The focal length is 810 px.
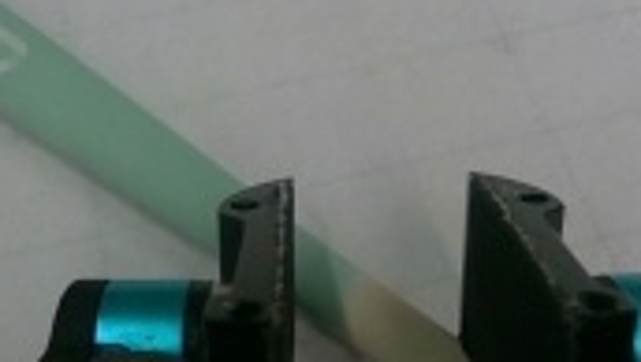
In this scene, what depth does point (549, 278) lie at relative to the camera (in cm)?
7.0

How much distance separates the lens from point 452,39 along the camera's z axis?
139mm

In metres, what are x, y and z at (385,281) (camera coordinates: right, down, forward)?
(0.009, 0.014, 0.116)

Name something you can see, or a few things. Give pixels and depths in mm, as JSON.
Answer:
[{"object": "green spatula", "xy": [68, 110], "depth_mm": 122}]

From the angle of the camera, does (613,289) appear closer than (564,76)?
Yes

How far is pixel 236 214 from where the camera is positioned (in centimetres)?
8.5

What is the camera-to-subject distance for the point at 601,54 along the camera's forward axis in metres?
0.138

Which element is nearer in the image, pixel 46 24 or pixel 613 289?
pixel 613 289

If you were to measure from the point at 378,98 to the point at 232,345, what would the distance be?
72mm

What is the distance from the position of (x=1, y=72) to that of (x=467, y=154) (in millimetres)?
74

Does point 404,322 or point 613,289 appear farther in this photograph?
point 404,322

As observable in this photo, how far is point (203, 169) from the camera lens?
4.69 inches

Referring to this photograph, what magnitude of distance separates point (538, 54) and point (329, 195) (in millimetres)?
45

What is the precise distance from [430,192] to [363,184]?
0.010 m

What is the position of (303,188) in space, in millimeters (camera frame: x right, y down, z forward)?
(-3, 1, 123)

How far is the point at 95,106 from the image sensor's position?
0.399 feet

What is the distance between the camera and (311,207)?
122 millimetres

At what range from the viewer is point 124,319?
8.0cm
